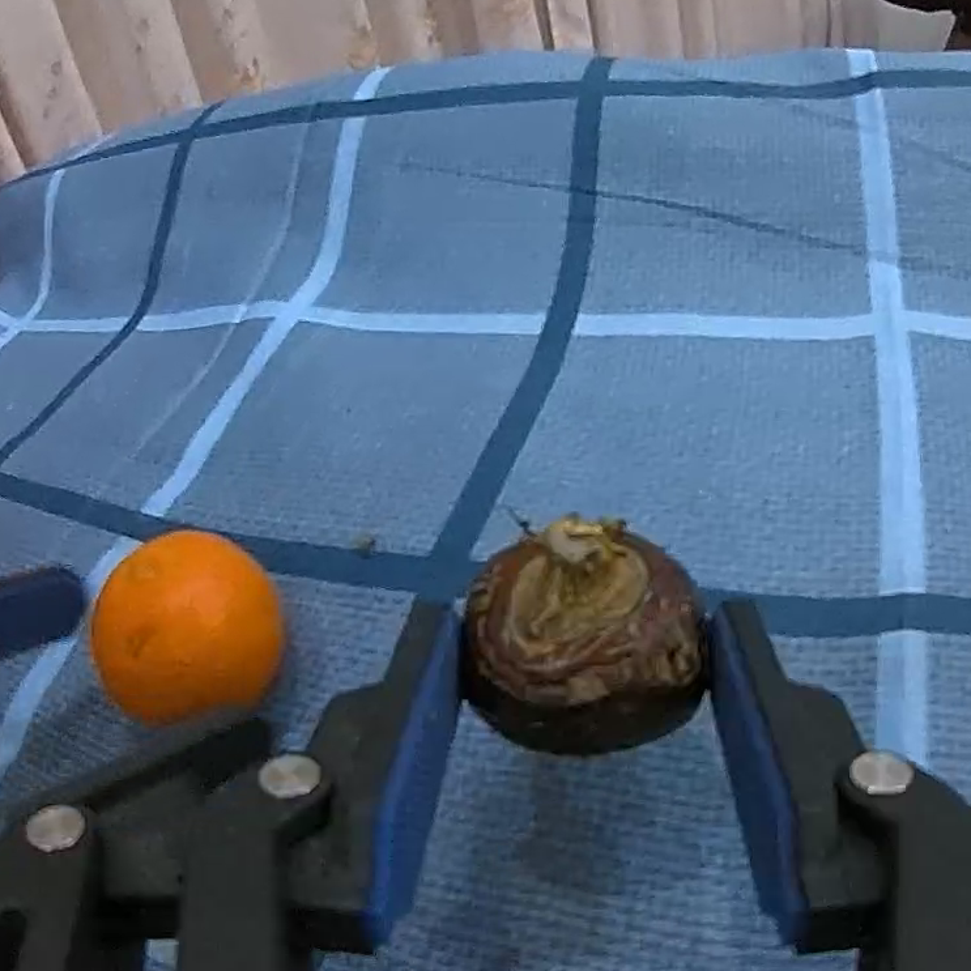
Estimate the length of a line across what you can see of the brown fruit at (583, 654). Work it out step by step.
Actual span ≈ 3.5 cm
Opposite edges: (583, 519), (583, 753)
Span in the image = 753 − 519 = 234 px
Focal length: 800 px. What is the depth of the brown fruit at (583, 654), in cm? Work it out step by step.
Depth = focal length × actual span / span in the image = 800 × 3.5 / 234 = 12.0 cm
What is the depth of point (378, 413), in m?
0.239
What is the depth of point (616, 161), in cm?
28.0
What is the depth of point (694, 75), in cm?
28.5
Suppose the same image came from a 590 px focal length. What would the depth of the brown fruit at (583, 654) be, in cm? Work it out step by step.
Depth = focal length × actual span / span in the image = 590 × 3.5 / 234 = 8.8 cm
